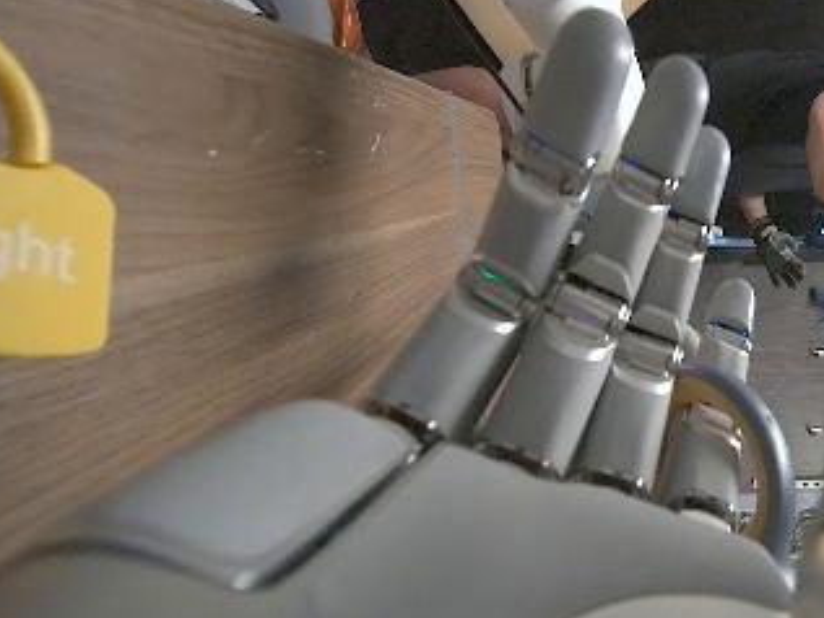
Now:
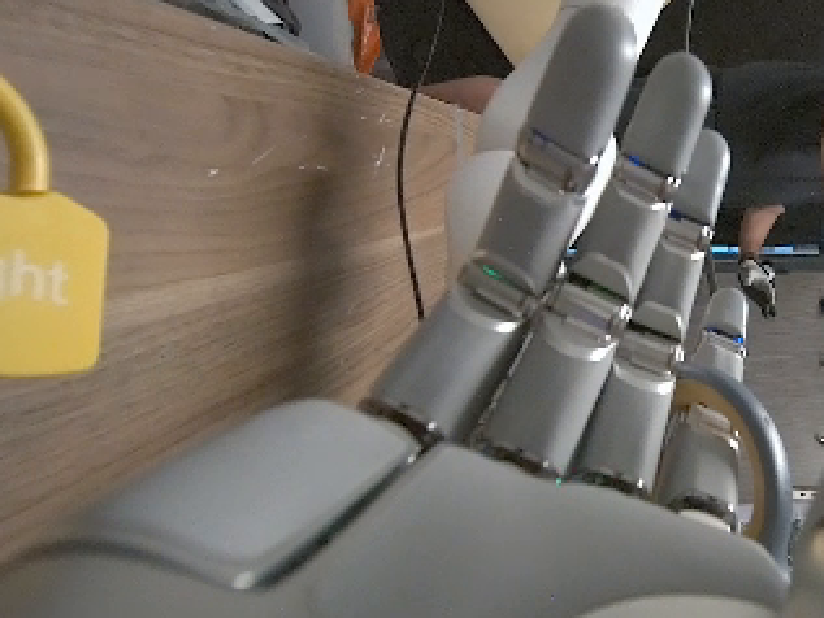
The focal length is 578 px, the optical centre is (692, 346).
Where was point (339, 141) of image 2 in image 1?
[335, 125]
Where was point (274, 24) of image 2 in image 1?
[253, 13]
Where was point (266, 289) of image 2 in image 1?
[268, 275]
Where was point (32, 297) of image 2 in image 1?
[39, 273]
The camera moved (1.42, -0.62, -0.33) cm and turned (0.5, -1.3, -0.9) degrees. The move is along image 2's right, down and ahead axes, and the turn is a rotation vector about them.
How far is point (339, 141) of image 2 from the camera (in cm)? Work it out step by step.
Same point in image 1: (335, 125)
Lens distortion: small, but non-square pixels can throw off triangulation
Depth by eye ≈ 37.0 cm
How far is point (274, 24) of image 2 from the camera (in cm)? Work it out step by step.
Same point in image 1: (253, 13)
Lens distortion: small, but non-square pixels can throw off triangulation
Depth by eye ≈ 119.2 cm
